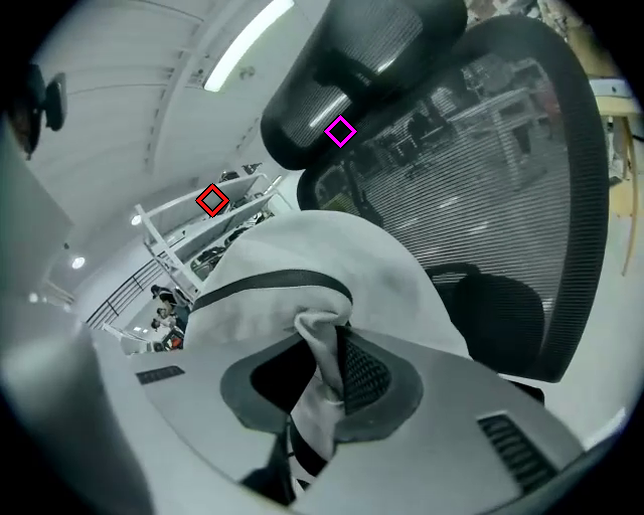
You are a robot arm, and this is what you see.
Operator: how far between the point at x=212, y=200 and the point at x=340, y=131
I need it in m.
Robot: Around 2.31 m
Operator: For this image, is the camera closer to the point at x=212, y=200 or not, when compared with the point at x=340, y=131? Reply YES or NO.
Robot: NO
